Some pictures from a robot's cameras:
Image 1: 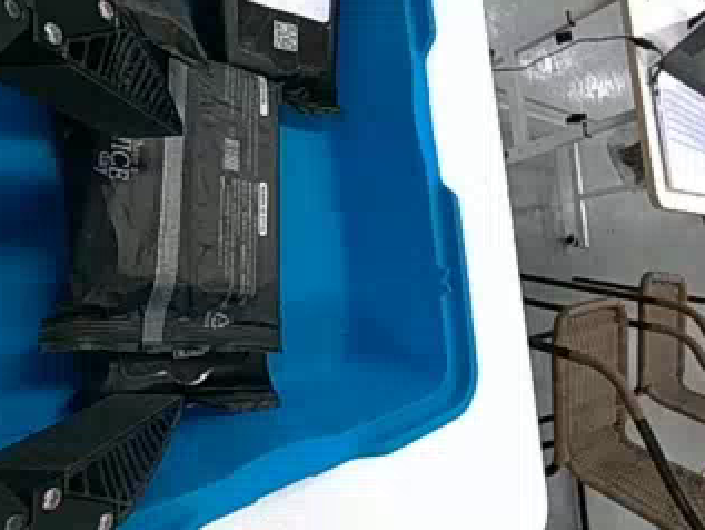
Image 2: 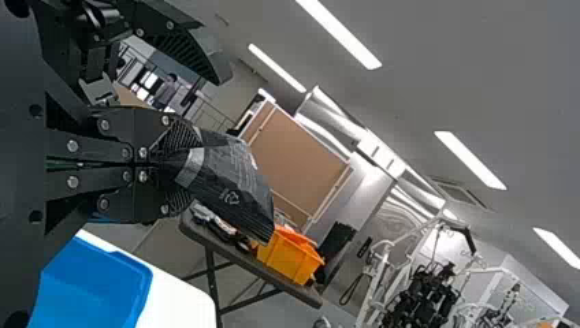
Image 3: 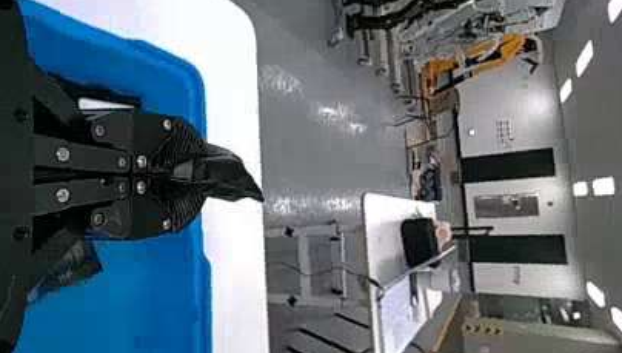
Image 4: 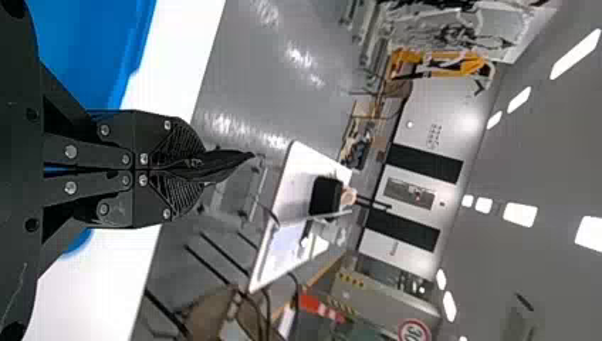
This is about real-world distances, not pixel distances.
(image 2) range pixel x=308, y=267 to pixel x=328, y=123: 3.757m
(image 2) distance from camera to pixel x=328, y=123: 4.999m
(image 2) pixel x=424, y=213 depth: 5.361m
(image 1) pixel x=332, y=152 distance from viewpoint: 0.301m
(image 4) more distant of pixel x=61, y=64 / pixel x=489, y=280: Pixel x=489, y=280
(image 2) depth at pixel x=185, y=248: 2.082m
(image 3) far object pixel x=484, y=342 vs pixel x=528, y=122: Pixel x=528, y=122
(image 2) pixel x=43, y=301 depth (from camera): 0.412m
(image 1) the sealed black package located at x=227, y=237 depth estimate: 0.218m
